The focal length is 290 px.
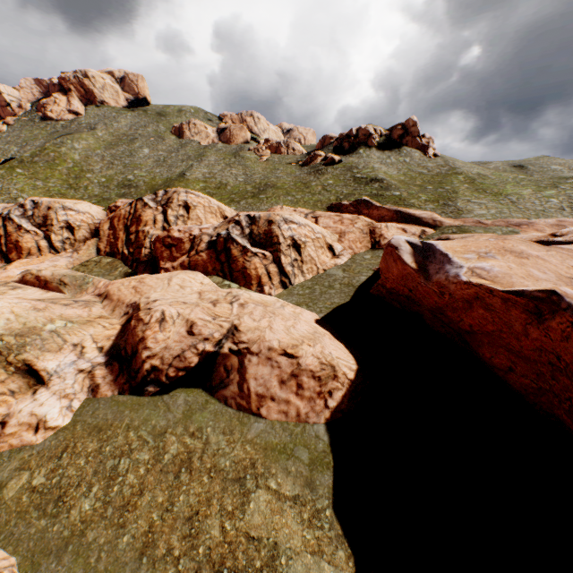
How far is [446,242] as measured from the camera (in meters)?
17.9

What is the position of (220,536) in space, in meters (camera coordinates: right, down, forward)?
(-2.45, 9.30, 10.65)

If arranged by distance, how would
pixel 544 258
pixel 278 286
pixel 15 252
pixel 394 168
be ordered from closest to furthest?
pixel 544 258 → pixel 278 286 → pixel 15 252 → pixel 394 168

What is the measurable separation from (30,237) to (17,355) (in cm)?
2713

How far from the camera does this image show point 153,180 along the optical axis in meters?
63.0

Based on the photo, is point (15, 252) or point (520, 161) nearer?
point (15, 252)

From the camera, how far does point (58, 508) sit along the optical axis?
11773mm

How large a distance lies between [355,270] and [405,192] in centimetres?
2759

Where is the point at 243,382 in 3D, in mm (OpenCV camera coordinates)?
(-2354, 5328, 15859)

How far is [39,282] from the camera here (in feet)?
87.3

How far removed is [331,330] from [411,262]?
6875 millimetres

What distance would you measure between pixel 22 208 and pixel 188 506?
142 ft

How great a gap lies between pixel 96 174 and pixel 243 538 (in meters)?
77.2

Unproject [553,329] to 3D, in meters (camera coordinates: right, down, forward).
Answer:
(9.66, 1.54, 10.35)

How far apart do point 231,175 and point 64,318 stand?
179 feet

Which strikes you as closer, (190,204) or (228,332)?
(228,332)

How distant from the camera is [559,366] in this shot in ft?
36.3

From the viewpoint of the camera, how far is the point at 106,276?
30.5 meters

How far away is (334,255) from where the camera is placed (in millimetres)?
31562

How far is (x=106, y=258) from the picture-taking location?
34.4 metres

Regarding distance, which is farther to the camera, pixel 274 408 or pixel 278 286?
pixel 278 286

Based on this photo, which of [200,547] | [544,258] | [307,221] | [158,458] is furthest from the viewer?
[307,221]

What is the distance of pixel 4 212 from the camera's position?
3572cm
